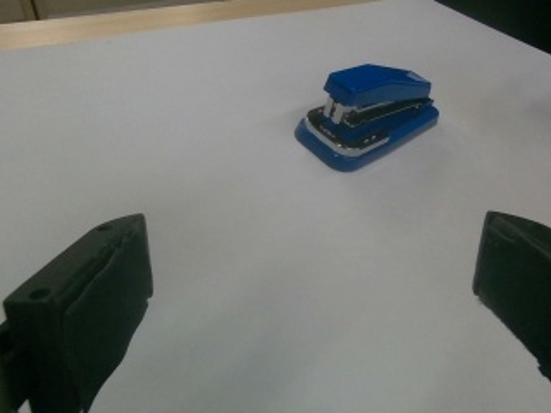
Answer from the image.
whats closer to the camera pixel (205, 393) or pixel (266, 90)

pixel (205, 393)

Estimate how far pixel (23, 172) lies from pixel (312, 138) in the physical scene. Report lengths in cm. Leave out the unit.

18.3

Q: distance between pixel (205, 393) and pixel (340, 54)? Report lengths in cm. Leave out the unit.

35.3

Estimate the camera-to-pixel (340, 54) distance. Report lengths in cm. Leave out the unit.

39.5

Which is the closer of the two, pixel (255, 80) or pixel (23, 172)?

pixel (23, 172)

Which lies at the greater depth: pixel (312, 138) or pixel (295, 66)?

pixel (295, 66)

